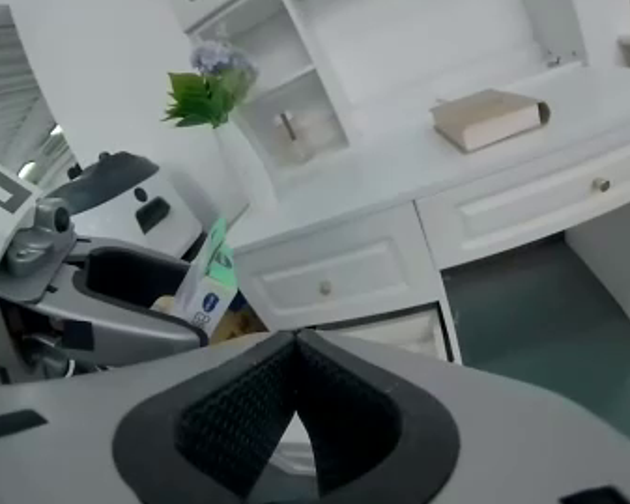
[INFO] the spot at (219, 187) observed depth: 110 cm.
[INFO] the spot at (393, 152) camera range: 57 cm.
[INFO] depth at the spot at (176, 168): 109 cm.
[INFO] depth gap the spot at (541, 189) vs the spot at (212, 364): 27 cm.
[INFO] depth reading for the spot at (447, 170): 40 cm.
